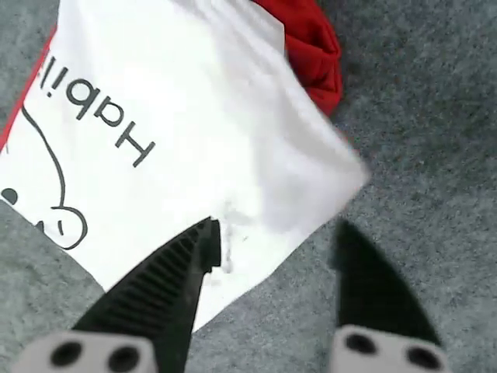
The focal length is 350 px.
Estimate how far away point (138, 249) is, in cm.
20.4
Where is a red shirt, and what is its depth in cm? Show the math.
Position in the image: (314, 47)
Edges: (289, 59), (334, 33)
Span in the image = √((334 - 289)² + (59 - 33)²) = 52 px
True span ≈ 2.3 cm
Distance from the camera = focal length · true span / span in the image = 350 · 2.3 / 52 = 15.5 cm
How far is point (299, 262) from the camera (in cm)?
23.5
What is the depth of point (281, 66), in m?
0.159
